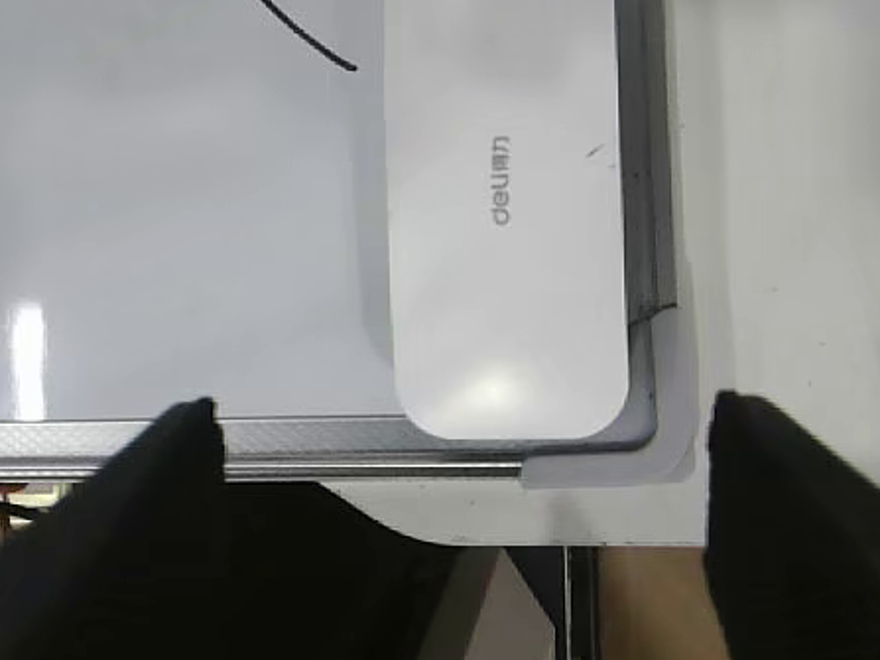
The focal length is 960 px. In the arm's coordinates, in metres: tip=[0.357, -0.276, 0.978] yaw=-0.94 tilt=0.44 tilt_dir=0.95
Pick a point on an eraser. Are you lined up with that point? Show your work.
Eraser: at (510, 247)
Where the gripper would land: (522, 354)
Gap right in the image ~ -0.003 m
Gap up in the image ~ 0.027 m
Image right, in the arm's axes = (cos(yaw), sin(yaw)) = (cos(-0.94), sin(-0.94)) = (0.590, -0.808)
Image up, in the arm's axes = (-sin(yaw), cos(yaw)) = (0.808, 0.590)
Move = gap right * image right + gap up * image up = -0.003 * (0.590, -0.808) + 0.027 * (0.808, 0.590) = (0.020, 0.018) m
New position = tip + move = (0.357, -0.276) + (0.020, 0.018) = (0.377, -0.258) m
Distance to move = sqrt(0.020**2 + 0.018**2) = 0.027 m
Lined up (within 0.02 m)? 0.027 >= 0.02, so no
